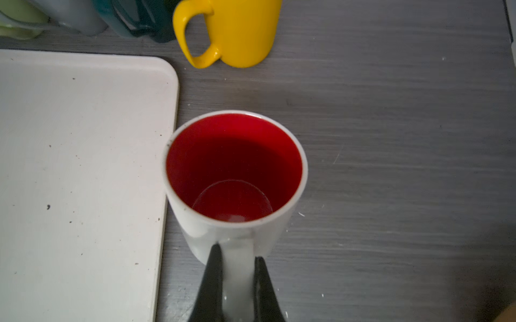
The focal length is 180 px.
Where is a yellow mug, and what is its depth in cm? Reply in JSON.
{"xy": [240, 21], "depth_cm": 16.2}
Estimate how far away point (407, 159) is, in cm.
21.7
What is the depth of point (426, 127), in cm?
22.3
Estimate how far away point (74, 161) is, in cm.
21.1
